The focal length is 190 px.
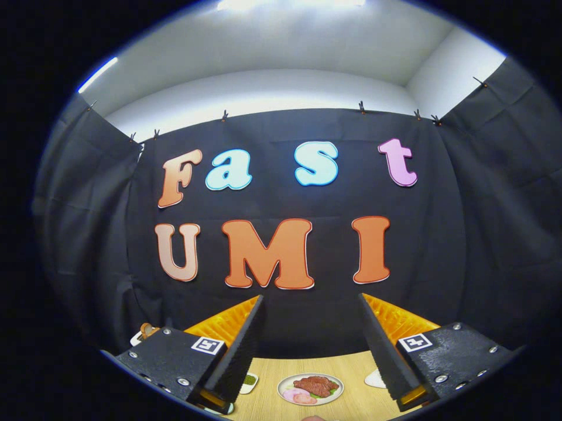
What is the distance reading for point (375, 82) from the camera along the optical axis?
4.574ft

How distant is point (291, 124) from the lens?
868 millimetres

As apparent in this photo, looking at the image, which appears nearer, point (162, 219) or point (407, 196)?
point (407, 196)

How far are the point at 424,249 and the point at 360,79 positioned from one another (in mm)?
1936

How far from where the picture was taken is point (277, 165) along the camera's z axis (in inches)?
31.84

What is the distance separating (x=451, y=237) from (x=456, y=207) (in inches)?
7.00

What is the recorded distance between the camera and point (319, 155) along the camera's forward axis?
2.596 feet

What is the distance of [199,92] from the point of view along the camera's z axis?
135.5 centimetres

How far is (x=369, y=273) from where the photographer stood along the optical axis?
65.0 cm

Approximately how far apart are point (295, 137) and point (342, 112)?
321mm

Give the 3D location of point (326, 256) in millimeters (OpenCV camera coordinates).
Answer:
(169, 201, 685)

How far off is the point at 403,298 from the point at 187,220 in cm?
103.6

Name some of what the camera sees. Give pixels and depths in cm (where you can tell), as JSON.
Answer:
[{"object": "black cloth wall", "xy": [459, 234], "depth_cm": 59.8}, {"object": "wooden counter", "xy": [354, 365]}, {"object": "small white dish", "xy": [374, 379]}]

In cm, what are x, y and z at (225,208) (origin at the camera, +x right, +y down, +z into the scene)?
(-23.9, -1.1, 79.4)

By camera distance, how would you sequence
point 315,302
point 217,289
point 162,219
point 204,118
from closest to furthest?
point 315,302, point 217,289, point 162,219, point 204,118

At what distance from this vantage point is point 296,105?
1260 mm

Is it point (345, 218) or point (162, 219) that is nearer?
point (345, 218)

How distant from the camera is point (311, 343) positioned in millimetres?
611
